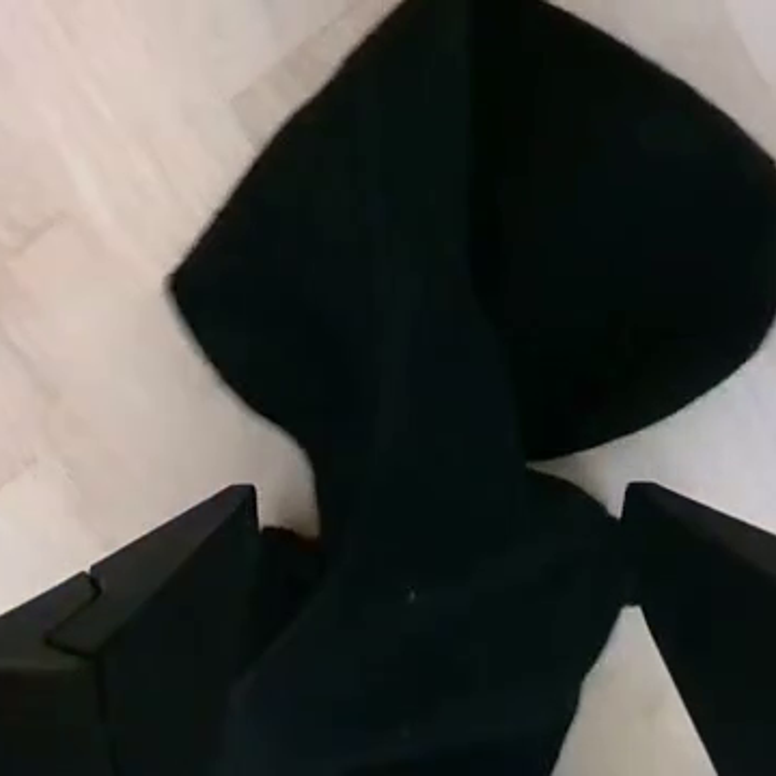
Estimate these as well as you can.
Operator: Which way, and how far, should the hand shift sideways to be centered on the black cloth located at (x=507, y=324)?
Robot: 21 millimeters to the right, approximately.
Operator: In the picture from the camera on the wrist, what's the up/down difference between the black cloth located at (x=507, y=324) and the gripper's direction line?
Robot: I'd say 15 millimeters up.
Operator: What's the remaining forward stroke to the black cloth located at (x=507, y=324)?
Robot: I'd say 56 millimeters.
